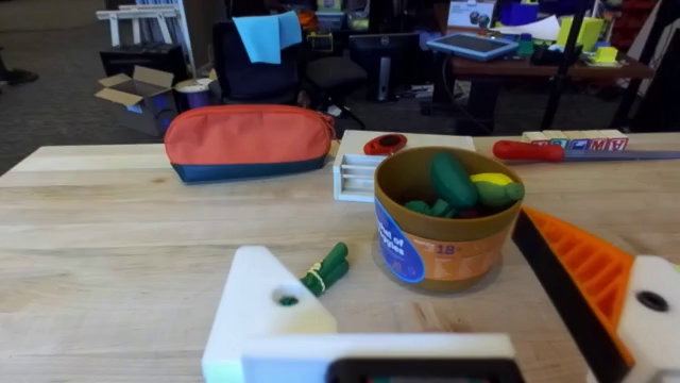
Q1. gripper aperture needed for the green vegetable at pixel (x=454, y=187), in mm? Digits only.
A1. 33

Q2. Need depth of the red-handled screwdriver from the camera. (in mm) Digits only.
A2. 576

Q3. Where along the depth axis is the bucket at pixel (x=440, y=251), counting from the camera, in mm? Digits only.
A3. 338

Q4. what depth is the green vegetable at pixel (x=454, y=187) at
(in mm) Digits only.
A4. 365

